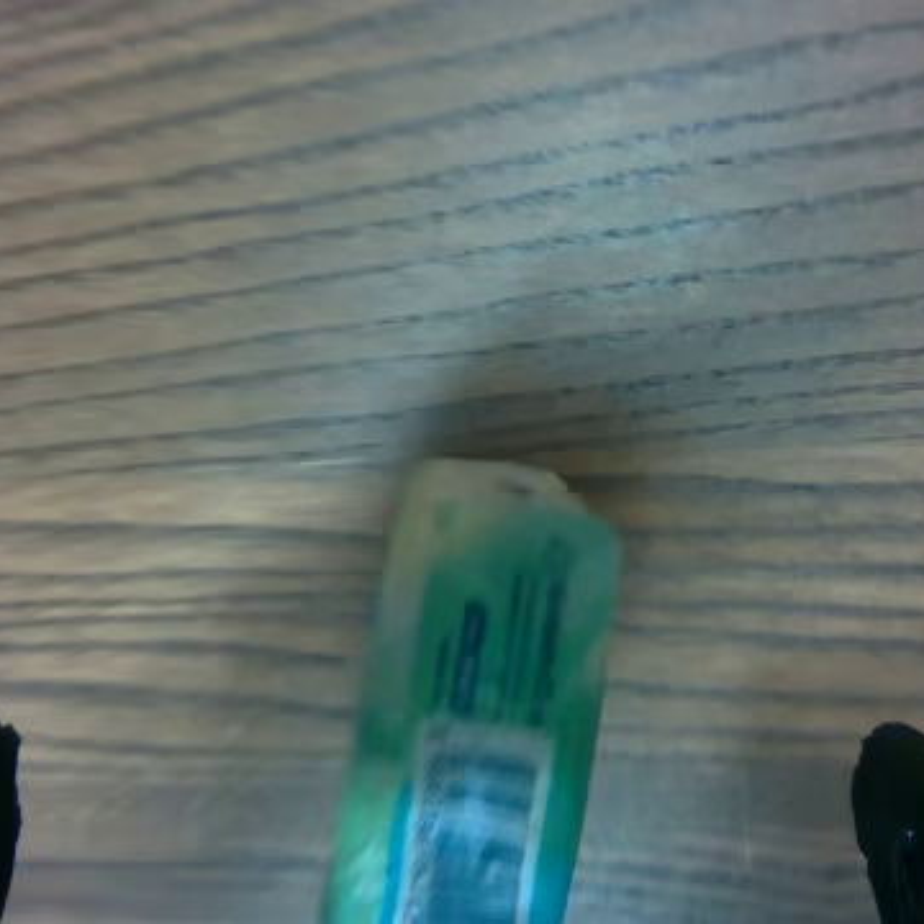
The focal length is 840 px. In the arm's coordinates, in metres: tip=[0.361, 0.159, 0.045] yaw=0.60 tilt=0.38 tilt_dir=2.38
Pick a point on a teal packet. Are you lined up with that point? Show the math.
Teal packet: pixel (460, 817)
Where the gripper would land: (456, 756)
Offset right in the image ≈ 0.001 m
Offset up in the image ≈ -0.007 m
Image right, in the arm's axes = (cos(yaw), sin(yaw)) = (cos(0.60), sin(0.60)) = (0.825, 0.565)
Image up, in the arm's axes = (-sin(yaw), cos(yaw)) = (-0.565, 0.825)
Move = offset right × image right + offset up × image up = 0.001 × (0.825, 0.565) + (-0.007) × (-0.565, 0.825) = (0.005, -0.005) m
Goal = tip + move = (0.361, 0.159) + (0.005, -0.005) = (0.366, 0.154) m
Length of the move = √(0.005² + (-0.005)²) = 0.007 m
Lined up (within 0.02 m)? 0.007 < 0.02, so yes
